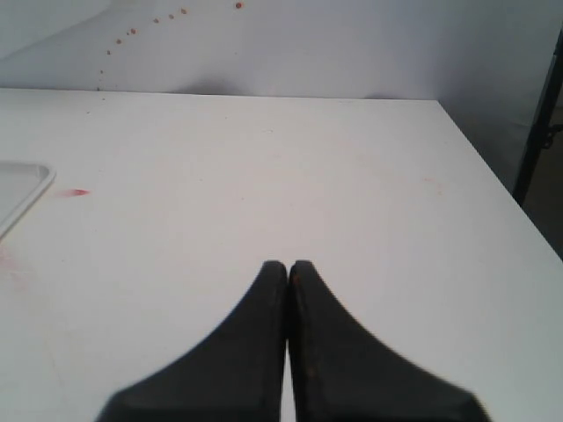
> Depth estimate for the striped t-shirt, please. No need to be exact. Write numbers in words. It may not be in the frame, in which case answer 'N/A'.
N/A
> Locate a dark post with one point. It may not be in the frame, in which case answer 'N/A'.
(540, 114)
